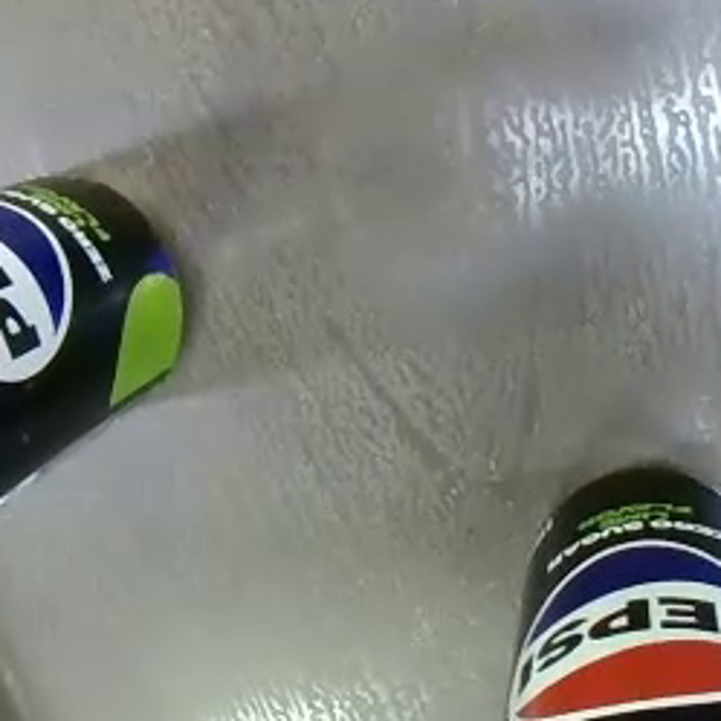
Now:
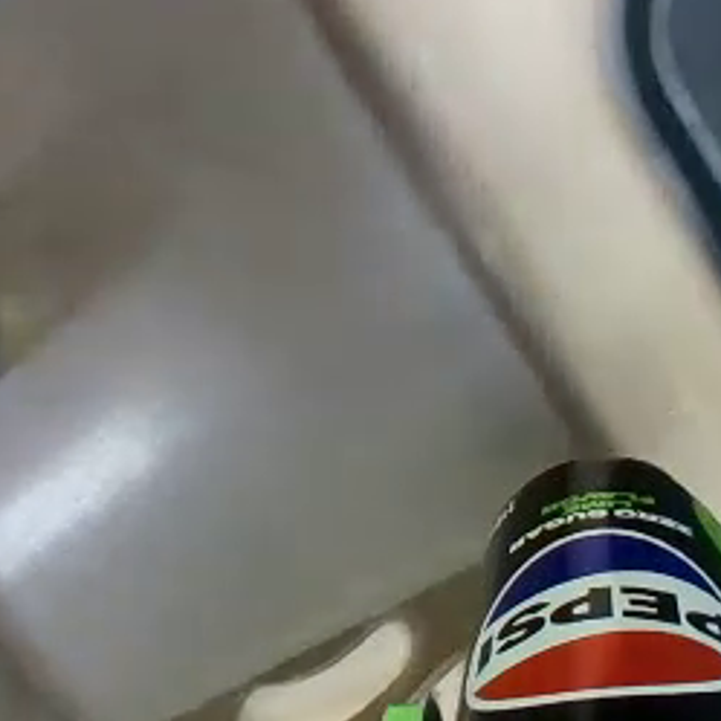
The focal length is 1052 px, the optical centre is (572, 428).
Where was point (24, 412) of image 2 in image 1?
[199, 457]
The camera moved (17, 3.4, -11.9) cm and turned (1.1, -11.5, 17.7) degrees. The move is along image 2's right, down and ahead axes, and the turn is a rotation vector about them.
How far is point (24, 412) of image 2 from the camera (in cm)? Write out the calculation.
In image 1: (199, 457)
Lens distortion: too large to triangulate
Depth ≈ 34.9 cm
